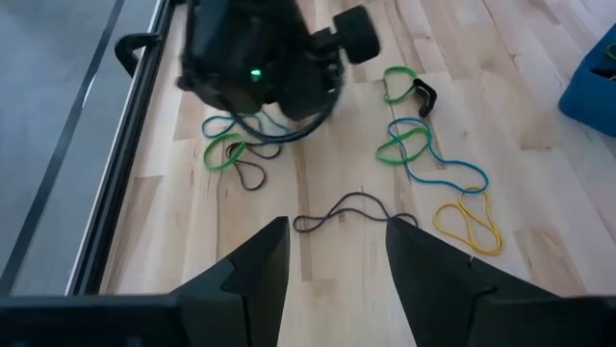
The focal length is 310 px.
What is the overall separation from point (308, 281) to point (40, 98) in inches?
99.94

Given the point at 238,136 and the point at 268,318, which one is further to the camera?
the point at 238,136

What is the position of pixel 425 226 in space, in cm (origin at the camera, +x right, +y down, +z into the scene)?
(12.3, 5.3, 33.1)

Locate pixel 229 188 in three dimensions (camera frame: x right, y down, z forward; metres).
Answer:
(-0.101, 0.015, 0.387)

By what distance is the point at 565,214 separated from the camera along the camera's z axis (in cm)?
31.8

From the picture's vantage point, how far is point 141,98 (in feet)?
1.552

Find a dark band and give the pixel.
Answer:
(351, 209)

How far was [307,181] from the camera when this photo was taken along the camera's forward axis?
0.377 meters

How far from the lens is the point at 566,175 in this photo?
0.338 meters

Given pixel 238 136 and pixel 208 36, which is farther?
pixel 238 136

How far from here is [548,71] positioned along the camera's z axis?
411 mm

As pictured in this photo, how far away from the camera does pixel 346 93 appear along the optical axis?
43.8 cm

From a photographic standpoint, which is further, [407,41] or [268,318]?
[407,41]

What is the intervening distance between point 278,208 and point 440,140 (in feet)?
0.700

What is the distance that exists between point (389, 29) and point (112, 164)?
0.453m

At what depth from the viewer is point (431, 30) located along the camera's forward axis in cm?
48.0

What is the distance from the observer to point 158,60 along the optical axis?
524 mm

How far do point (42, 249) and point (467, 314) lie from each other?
1.980 meters
